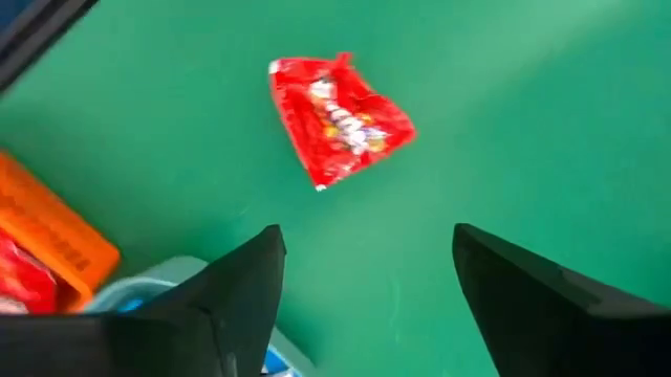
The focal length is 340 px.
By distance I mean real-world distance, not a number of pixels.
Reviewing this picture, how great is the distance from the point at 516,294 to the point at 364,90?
0.517 feet

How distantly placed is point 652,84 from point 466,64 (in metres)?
0.126

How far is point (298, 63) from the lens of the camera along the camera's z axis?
20.0cm

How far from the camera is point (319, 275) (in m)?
0.233

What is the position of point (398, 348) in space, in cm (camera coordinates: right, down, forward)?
(4.6, 11.4, 24.4)

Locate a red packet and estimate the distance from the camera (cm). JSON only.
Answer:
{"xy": [338, 118], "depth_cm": 20.0}

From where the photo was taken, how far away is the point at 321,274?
0.233 meters

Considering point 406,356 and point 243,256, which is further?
point 406,356

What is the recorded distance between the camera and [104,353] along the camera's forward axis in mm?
36

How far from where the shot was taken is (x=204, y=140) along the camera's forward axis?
0.216m

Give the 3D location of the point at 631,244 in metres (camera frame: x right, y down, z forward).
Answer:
(0.210, 0.039, 0.239)

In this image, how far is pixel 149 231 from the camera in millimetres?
223

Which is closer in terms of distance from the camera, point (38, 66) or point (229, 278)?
point (229, 278)

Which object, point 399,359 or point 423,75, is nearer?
point 423,75

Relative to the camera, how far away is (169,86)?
210 millimetres

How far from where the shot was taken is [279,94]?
199 mm

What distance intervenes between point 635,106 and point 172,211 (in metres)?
0.312

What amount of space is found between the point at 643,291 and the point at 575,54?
0.176m
